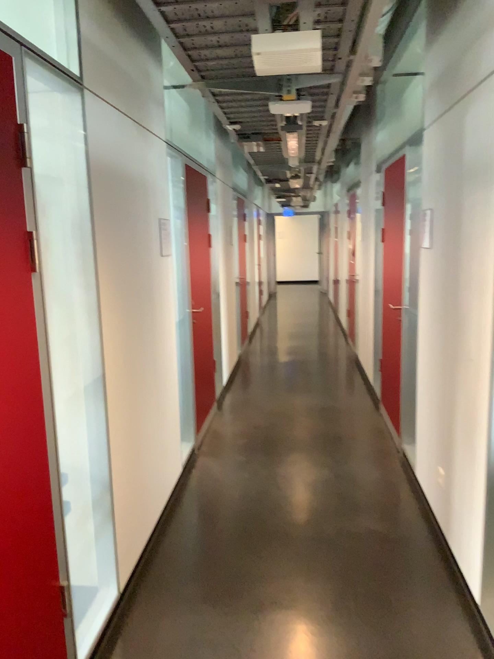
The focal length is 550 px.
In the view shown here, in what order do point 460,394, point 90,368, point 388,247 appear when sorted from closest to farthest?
point 90,368 < point 460,394 < point 388,247

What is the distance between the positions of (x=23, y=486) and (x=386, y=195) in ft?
11.1

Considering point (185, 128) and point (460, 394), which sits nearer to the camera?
point (460, 394)

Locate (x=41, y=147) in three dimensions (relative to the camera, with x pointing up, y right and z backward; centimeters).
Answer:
(55, -64, -172)

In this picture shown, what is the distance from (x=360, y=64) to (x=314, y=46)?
816 millimetres

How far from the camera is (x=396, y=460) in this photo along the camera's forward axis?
3.81 metres

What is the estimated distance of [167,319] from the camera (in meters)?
3.20

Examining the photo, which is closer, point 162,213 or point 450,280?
point 450,280

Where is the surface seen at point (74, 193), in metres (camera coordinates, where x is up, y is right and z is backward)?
(0.45, -0.60, -1.93)

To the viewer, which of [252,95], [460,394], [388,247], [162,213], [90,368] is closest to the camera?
[90,368]

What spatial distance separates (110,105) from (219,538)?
2.19 meters

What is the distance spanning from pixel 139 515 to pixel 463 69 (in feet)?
8.20

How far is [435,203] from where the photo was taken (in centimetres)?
270

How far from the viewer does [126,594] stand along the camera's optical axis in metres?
2.45

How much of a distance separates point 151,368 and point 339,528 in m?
1.34

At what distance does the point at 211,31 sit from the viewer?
2.07 m

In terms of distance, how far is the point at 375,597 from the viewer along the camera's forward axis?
2418mm

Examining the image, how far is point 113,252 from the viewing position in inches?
91.7

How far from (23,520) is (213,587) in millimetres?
1229

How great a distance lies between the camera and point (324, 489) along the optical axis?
136 inches

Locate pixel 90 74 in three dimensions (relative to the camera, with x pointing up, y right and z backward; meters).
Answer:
(0.93, -0.59, -2.07)

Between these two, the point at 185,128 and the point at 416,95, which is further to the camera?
the point at 185,128

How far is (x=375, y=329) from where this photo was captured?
4734 millimetres
